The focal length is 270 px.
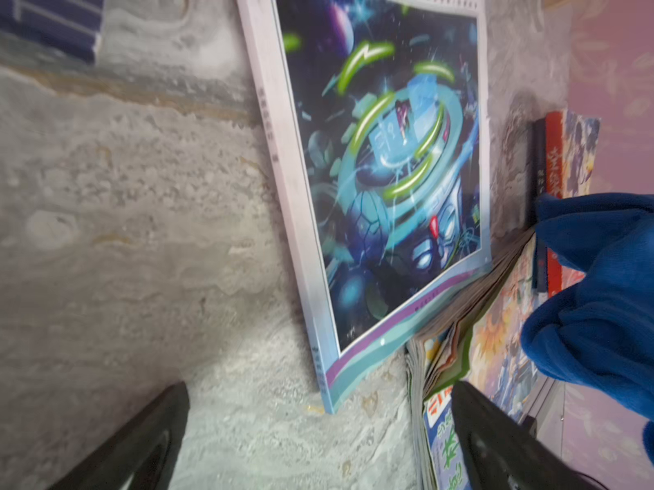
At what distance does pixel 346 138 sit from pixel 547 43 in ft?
1.198

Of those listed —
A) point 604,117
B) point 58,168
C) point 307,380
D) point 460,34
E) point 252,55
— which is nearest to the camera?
point 58,168

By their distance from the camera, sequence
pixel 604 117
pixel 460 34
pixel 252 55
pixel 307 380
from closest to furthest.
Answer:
pixel 252 55 → pixel 307 380 → pixel 460 34 → pixel 604 117

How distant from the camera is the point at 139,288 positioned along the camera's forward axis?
85mm

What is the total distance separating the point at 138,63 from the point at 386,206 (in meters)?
0.112

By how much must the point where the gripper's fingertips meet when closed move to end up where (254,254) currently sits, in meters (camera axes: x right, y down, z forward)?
(-0.026, -0.045, 0.014)

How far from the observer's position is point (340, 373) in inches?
5.27

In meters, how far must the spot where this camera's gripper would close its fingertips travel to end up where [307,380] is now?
0.044

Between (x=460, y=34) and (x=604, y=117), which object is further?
(x=604, y=117)

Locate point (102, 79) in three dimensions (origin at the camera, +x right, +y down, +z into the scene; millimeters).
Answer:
(-63, -43, 74)

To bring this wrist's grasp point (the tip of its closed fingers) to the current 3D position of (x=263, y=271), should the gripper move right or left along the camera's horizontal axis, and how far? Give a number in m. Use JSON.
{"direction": "left", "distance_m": 0.024}

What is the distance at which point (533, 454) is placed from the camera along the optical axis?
2.54 inches

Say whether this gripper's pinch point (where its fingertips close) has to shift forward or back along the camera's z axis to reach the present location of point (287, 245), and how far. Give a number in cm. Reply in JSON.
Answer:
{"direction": "forward", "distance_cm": 2.2}

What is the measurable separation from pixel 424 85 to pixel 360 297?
0.113 metres

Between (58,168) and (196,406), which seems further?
(196,406)

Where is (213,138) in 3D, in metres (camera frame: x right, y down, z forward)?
(-0.040, -0.035, 0.095)

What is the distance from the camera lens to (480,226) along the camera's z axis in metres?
0.225

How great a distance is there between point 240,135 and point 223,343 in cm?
7.4

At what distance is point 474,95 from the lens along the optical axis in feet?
0.638

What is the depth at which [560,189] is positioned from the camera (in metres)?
0.321

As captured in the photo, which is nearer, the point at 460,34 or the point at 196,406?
the point at 196,406

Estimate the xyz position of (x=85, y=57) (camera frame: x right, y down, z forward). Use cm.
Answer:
(-6.6, -4.8, 7.2)

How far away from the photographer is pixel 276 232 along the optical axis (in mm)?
115

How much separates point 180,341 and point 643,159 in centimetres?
51.4

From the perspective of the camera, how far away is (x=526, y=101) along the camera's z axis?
294mm

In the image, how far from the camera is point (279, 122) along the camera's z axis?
0.099 metres

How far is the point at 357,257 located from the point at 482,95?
163 mm
